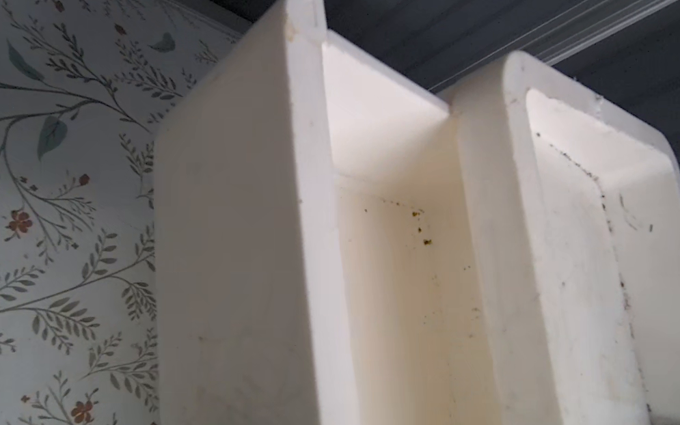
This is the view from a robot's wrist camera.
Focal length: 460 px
1. Work out which of point (34, 373) and point (487, 113) is closer to the camera.
A: point (487, 113)
B: point (34, 373)
A
2. At what distance from the camera does point (250, 288) appear?
A: 3.7 cm
B: 6.4 cm
C: 11.2 cm
C
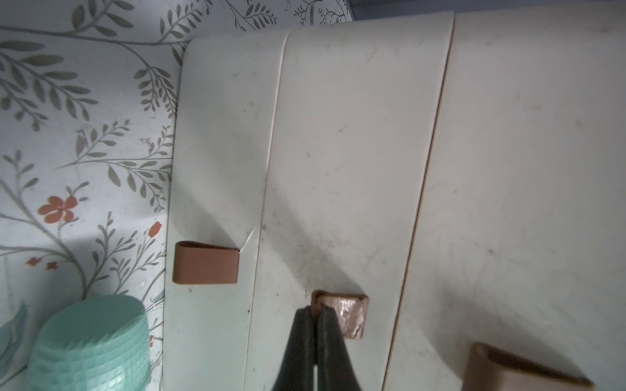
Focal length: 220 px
3. At what distance from the camera does point (423, 158) appear?
A: 15.8 cm
B: 9.0 cm
C: 27.6 cm
B
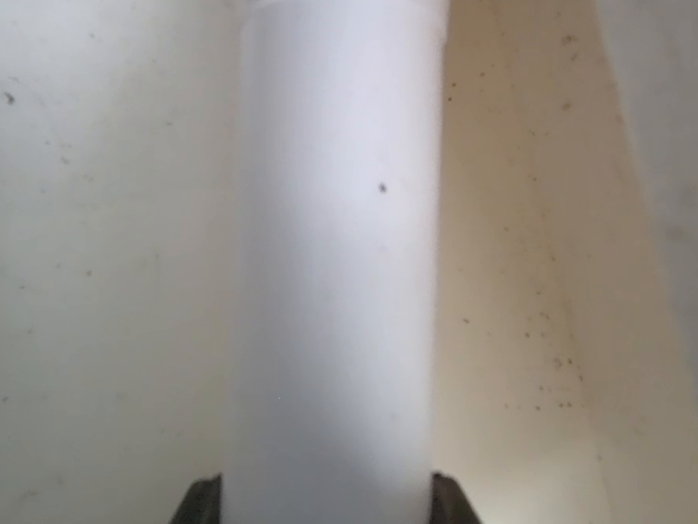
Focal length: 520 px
4. At what distance from the camera does the white microphone located at (336, 193) appear?
A: 1.8 cm
B: 3.6 cm
C: 7.2 cm
C
